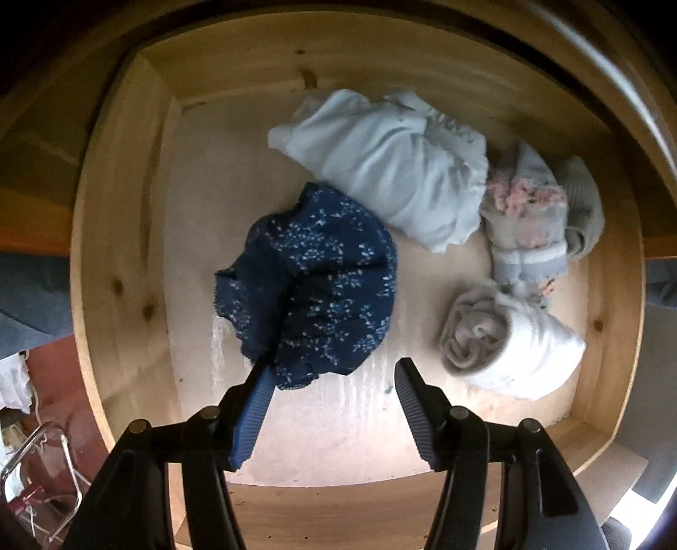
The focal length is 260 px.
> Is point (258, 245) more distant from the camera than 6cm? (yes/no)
yes
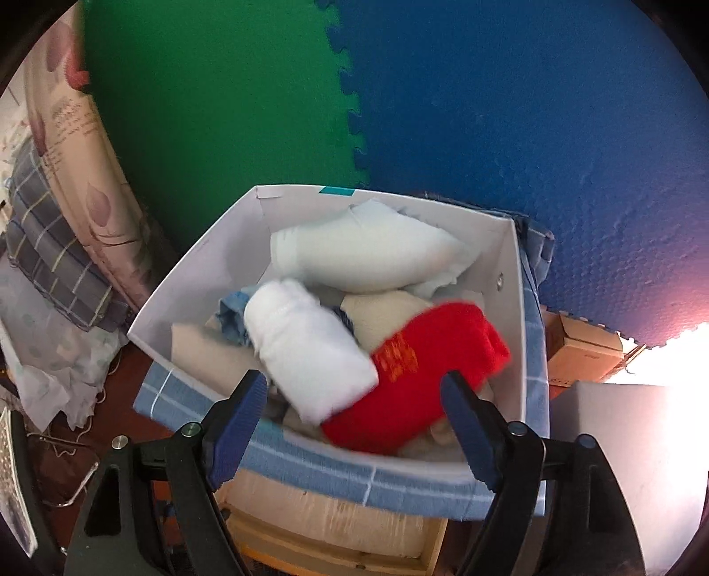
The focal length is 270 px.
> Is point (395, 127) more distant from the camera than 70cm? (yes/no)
no
